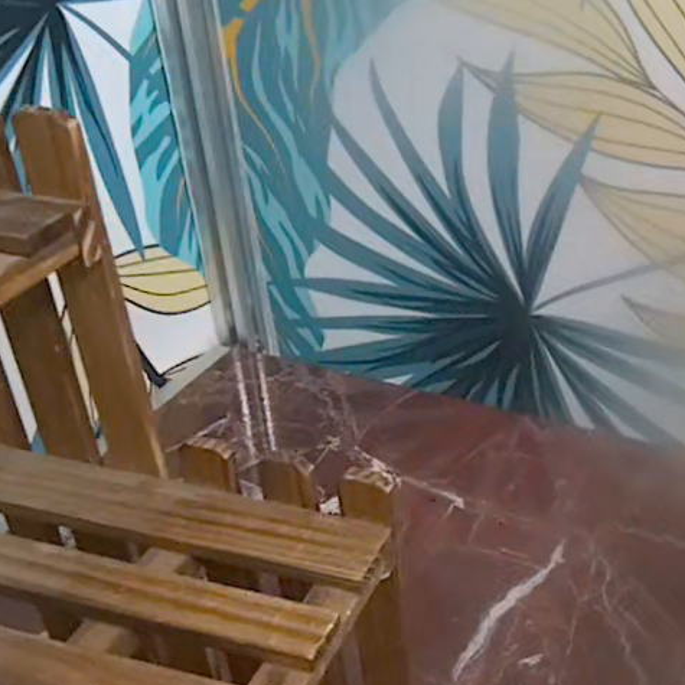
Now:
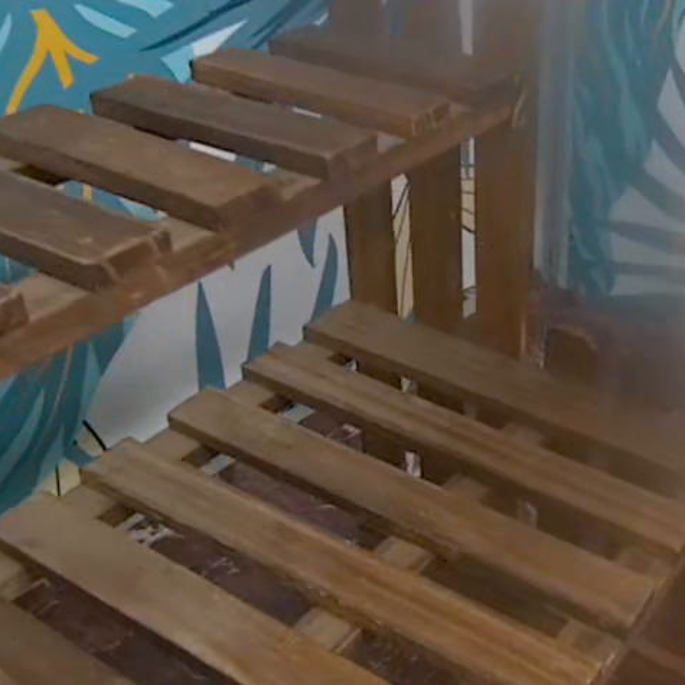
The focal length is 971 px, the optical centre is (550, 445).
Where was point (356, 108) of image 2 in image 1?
out of view
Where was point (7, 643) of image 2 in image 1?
out of view
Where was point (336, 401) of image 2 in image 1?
out of view
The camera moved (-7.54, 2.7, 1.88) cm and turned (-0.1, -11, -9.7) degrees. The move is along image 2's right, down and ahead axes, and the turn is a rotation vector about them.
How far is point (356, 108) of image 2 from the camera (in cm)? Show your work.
In image 1: out of view, so can't triangulate
Estimated depth ≈ 32.6 cm
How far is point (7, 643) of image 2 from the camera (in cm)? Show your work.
In image 1: out of view, so can't triangulate
Estimated depth ≈ 29.5 cm
